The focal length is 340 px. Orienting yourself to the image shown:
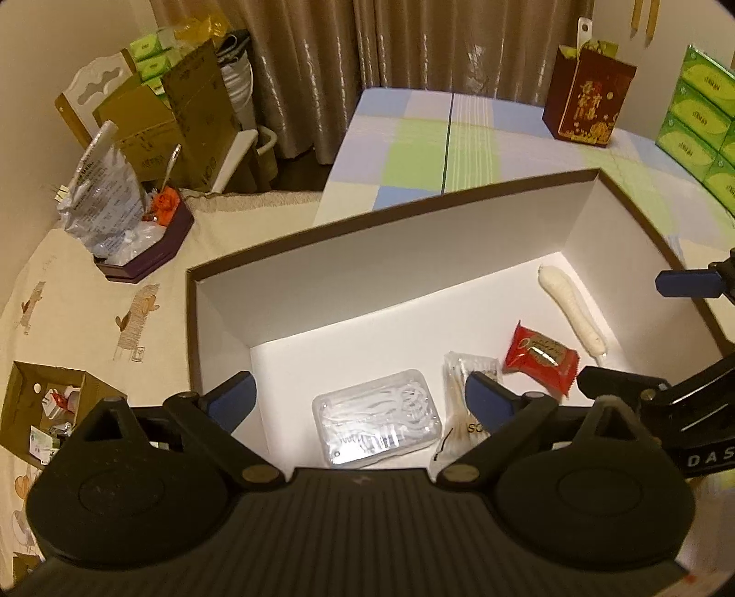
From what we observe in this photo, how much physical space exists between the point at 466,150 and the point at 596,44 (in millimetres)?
281

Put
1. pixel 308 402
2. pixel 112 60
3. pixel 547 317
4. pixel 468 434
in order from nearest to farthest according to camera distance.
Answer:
pixel 468 434 → pixel 308 402 → pixel 547 317 → pixel 112 60

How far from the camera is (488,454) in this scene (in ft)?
0.218

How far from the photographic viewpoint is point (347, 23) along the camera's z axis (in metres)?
1.005

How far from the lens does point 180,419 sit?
0.256ft

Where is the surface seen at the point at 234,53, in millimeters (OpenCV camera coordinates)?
(-462, -873, 965)

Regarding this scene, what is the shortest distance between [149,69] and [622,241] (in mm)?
1311

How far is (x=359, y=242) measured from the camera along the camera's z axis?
0.224 metres

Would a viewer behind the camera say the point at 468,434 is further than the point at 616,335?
No

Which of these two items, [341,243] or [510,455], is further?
[341,243]

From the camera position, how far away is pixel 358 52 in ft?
3.690

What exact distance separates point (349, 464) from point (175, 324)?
1.855 feet

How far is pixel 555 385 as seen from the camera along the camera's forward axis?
9.13 inches

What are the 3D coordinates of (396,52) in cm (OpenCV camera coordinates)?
(14.2, -96.7, 112.8)

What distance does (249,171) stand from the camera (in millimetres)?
1172

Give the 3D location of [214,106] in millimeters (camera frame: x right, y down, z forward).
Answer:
(-484, -611, 934)

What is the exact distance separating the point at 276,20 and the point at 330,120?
21.08 inches

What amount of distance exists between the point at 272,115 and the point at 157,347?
4.068 feet

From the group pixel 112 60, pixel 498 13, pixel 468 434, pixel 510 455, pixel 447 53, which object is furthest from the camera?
pixel 447 53

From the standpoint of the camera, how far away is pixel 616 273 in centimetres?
24.9

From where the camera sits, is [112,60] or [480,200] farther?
[112,60]

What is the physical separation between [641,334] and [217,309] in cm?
35.4

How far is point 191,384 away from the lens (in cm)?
15.8
